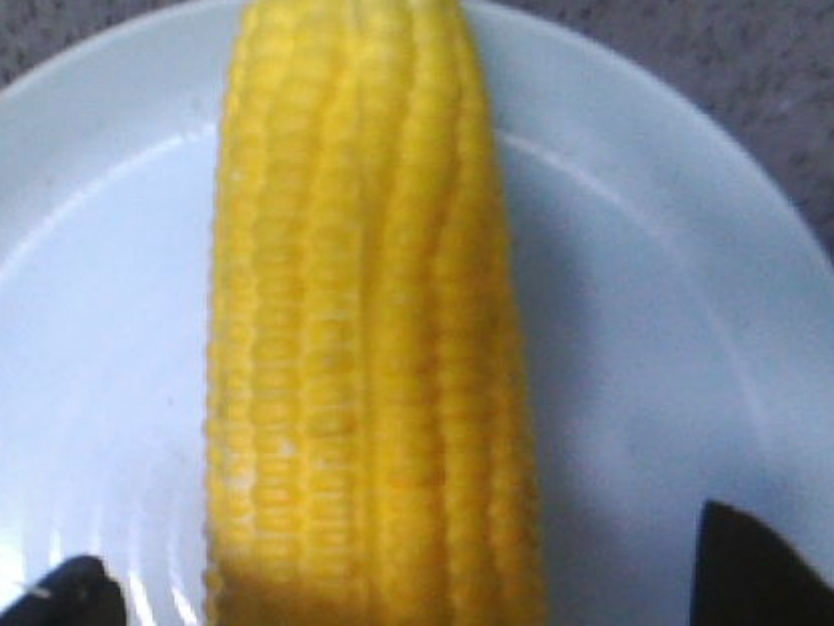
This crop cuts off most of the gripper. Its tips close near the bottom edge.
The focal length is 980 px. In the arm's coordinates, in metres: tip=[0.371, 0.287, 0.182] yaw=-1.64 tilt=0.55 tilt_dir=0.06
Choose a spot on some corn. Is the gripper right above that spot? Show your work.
Corn: pixel (365, 394)
Going straight down, the gripper lands at: (425, 616)
Offset right in the picture ≈ -0.007 m
Offset up in the picture ≈ 0.028 m
Picture right, in the arm's axes = (cos(yaw), sin(yaw)) = (cos(-1.64), sin(-1.64)) = (-0.069, -0.998)
Picture up, in the arm's axes = (-sin(yaw), cos(yaw)) = (0.998, -0.069)
Move = offset right · picture right + offset up · picture up = -0.007 · (-0.069, -0.998) + 0.028 · (0.998, -0.069) = (0.028, 0.005) m
New position = tip + move = (0.371, 0.287) + (0.028, 0.005) = (0.399, 0.292) m
Distance to move = √(0.028² + 0.005²) = 0.028 m
Lined up (within 0.02 m)? 0.028 ≥ 0.02, so no
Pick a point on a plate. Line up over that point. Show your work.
Plate: pixel (23, 352)
Going straight down, the gripper lands at: (425, 616)
Offset right in the picture ≈ -0.074 m
Offset up in the picture ≈ 0.043 m
Picture right, in the arm's axes = (cos(yaw), sin(yaw)) = (cos(-1.64), sin(-1.64)) = (-0.069, -0.998)
Picture up, in the arm's axes = (-sin(yaw), cos(yaw)) = (0.998, -0.069)
Move = offset right · picture right + offset up · picture up = -0.074 · (-0.069, -0.998) + 0.043 · (0.998, -0.069) = (0.048, 0.071) m
New position = tip + move = (0.371, 0.287) + (0.048, 0.071) = (0.419, 0.358) m
Distance to move = √(0.048² + 0.071²) = 0.086 m
Already lined up (within 0.02 m)? 0.086 ≥ 0.02, so no
